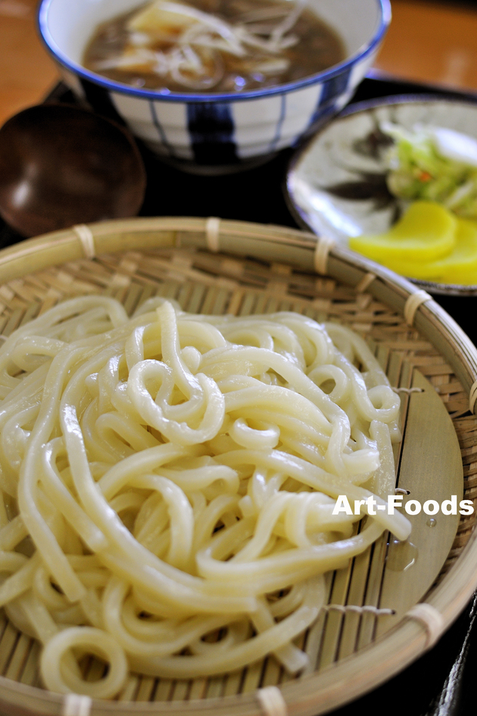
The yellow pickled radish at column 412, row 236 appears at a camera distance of 40.7 cm.
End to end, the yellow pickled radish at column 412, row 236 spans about 4.3 cm.
